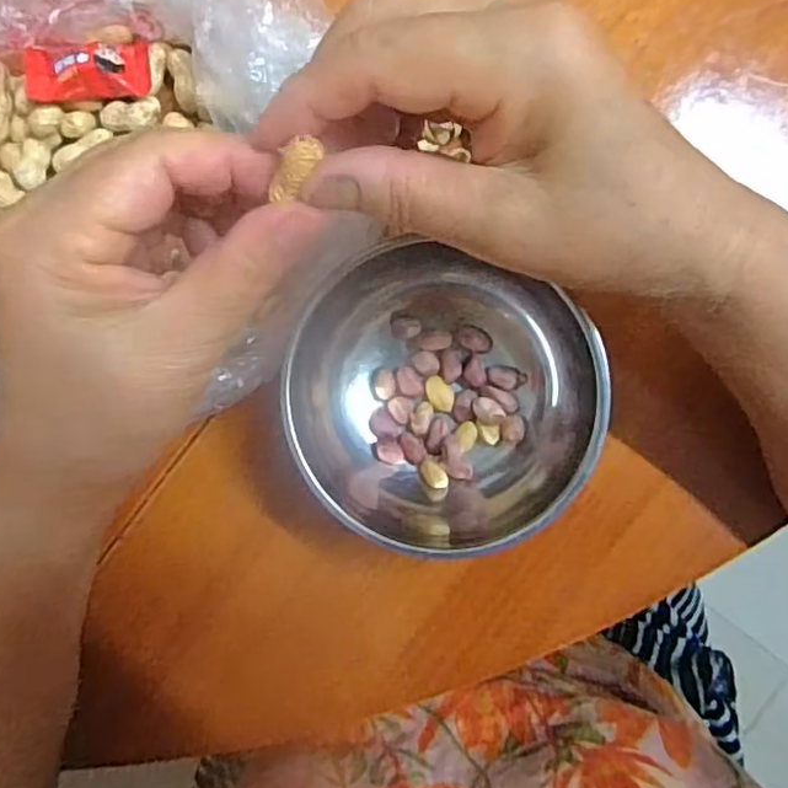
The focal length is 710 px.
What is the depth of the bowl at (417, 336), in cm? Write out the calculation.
Edge pixels: (279, 397), (610, 397)
Real size ≈ 13.3 cm
Size in the image = 610 − 279 = 331 px
Distance = focal length × real size ÷ size in the image = 710 × 13.3 ÷ 331 = 28.5 cm
